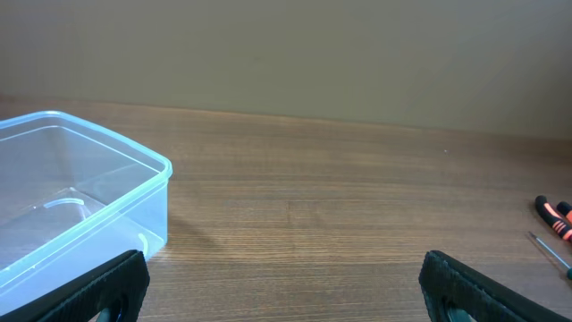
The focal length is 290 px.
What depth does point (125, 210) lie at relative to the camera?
223mm

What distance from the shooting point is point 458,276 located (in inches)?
2.98

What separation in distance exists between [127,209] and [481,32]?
707mm

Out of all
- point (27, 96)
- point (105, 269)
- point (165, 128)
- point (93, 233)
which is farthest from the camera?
point (27, 96)

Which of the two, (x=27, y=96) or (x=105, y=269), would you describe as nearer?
(x=105, y=269)

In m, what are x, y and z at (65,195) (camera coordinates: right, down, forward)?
(-0.263, 0.040, 0.343)

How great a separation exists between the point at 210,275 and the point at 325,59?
461 millimetres

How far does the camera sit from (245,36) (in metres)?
0.538

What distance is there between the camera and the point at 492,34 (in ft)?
1.950

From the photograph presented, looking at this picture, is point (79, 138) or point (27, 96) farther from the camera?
point (27, 96)

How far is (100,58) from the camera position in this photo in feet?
1.735

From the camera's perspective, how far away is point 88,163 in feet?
1.054

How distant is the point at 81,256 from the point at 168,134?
1.048ft

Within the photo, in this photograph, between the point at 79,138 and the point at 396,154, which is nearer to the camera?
the point at 79,138

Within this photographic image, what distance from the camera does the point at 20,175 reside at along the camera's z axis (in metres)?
0.295

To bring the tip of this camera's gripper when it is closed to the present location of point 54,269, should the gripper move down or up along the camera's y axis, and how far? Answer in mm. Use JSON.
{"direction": "down", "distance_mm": 35}

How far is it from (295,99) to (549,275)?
1.585 ft

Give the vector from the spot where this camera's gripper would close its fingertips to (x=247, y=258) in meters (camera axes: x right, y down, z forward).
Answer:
(-0.040, 0.067, 0.206)

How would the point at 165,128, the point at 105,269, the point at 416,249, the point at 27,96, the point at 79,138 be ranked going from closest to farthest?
1. the point at 105,269
2. the point at 79,138
3. the point at 416,249
4. the point at 165,128
5. the point at 27,96

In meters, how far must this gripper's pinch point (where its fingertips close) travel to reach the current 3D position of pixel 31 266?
0.165

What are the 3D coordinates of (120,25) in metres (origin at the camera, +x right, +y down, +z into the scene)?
(-0.291, -0.240, 0.505)

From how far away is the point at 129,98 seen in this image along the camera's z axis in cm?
57.4

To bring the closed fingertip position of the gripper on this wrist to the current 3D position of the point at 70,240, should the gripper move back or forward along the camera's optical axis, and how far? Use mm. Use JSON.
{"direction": "forward", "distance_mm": 90}

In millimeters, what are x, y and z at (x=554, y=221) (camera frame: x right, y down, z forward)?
(390, 86, 417)

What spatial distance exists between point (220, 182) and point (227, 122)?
0.640 ft

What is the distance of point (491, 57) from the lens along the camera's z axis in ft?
2.039

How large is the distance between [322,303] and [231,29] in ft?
1.557
